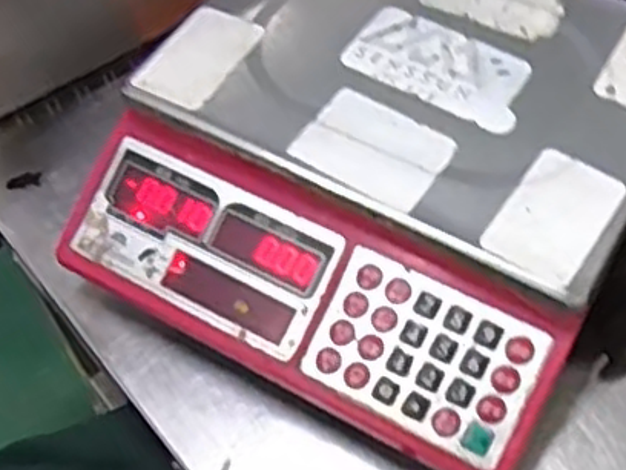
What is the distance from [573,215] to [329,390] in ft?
0.531

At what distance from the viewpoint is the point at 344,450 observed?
520 millimetres

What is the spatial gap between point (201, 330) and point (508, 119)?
215 mm

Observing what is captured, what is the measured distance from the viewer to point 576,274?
454 millimetres

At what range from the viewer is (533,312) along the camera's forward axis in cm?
47.4

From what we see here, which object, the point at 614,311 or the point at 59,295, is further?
the point at 59,295

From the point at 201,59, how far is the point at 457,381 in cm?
24.1

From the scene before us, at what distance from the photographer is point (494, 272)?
477mm

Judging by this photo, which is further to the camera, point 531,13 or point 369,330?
point 531,13

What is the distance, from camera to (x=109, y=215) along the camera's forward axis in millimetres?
556

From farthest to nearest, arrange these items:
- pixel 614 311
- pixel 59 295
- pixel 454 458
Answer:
pixel 59 295, pixel 614 311, pixel 454 458

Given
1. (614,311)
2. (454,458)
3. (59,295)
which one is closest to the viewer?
(454,458)

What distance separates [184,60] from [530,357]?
265 mm

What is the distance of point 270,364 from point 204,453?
0.069m

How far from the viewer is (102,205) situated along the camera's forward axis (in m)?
0.556

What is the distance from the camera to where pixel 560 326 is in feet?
1.531

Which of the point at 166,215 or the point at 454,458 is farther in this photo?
the point at 166,215

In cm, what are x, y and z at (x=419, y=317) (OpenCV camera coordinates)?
(5.8, 4.4, 49.3)

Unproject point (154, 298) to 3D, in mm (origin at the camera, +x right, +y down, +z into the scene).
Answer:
(-95, 38, 547)

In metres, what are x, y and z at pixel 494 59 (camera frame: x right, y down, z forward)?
(0.109, -0.105, 0.542)

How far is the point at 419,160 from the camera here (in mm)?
495

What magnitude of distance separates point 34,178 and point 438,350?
33.0 cm

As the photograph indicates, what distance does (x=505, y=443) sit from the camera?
468 mm
